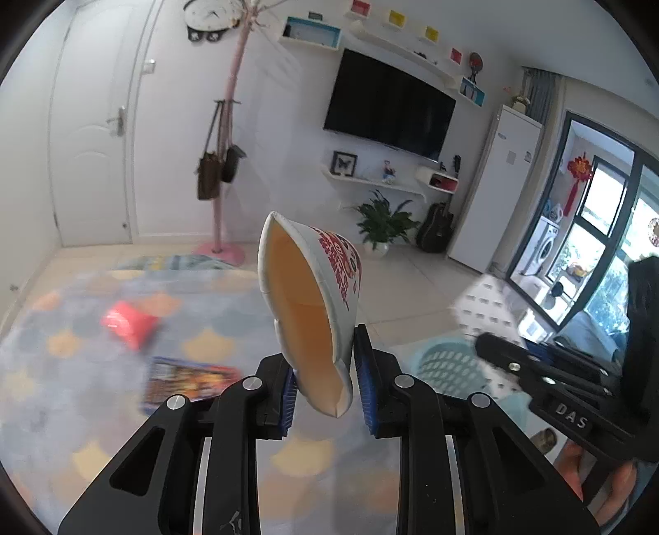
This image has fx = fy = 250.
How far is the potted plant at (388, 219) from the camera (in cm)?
195.2
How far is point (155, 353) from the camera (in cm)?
20.9
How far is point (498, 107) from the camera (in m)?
1.763
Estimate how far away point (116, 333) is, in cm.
20.3
